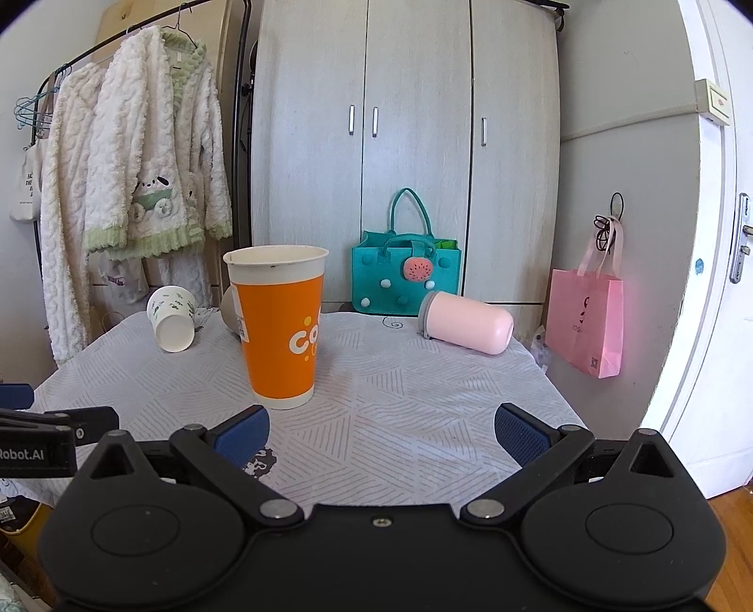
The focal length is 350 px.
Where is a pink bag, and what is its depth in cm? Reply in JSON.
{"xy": [586, 325], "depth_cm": 86.5}
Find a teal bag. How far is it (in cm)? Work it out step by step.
Position in the image: (405, 276)
Opposite edges: (351, 251), (460, 251)
Span in the image = 460 - 351 = 109 px
Real span ≈ 29.6 cm
Distance = focal length * real span / span in the image = 350 * 29.6 / 109 = 95.0 cm
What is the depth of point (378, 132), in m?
0.980
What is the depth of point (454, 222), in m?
1.111
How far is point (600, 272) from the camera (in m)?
0.851
